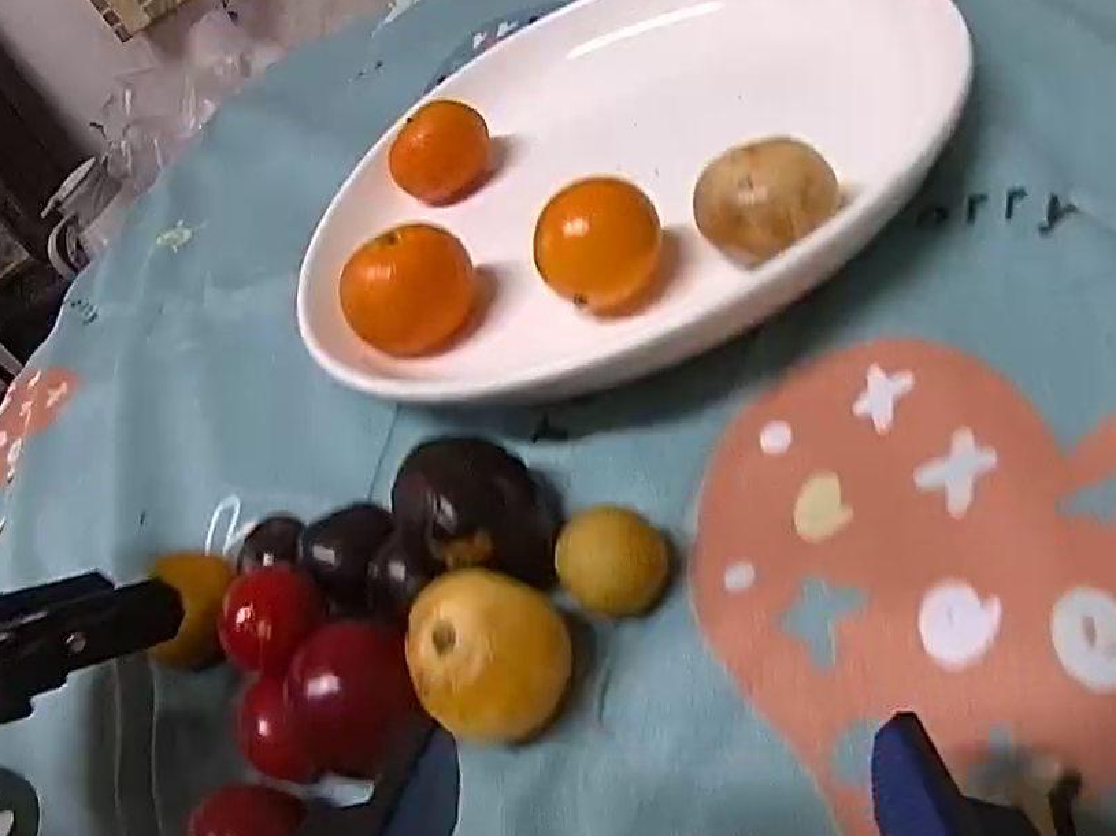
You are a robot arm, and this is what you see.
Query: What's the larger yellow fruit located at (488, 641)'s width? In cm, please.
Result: 3.7 centimeters
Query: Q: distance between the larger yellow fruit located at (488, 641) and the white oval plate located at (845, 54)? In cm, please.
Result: 24.4 centimeters
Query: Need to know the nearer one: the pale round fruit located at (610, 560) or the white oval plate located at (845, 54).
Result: the pale round fruit
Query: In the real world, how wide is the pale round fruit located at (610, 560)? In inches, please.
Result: 1.0 inches
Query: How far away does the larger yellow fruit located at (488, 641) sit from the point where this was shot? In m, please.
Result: 0.171 meters
